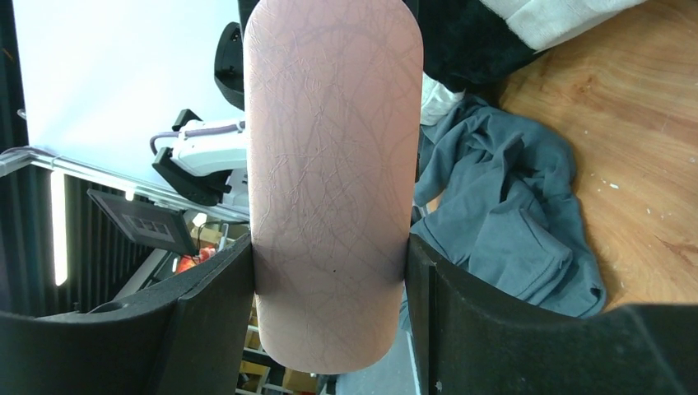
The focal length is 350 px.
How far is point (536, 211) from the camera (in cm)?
32.6
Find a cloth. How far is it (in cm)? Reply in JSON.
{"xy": [504, 228], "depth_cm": 32.3}
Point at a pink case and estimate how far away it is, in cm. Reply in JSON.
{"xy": [332, 51], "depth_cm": 10.0}
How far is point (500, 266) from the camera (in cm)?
35.0
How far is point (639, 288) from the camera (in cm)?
23.4
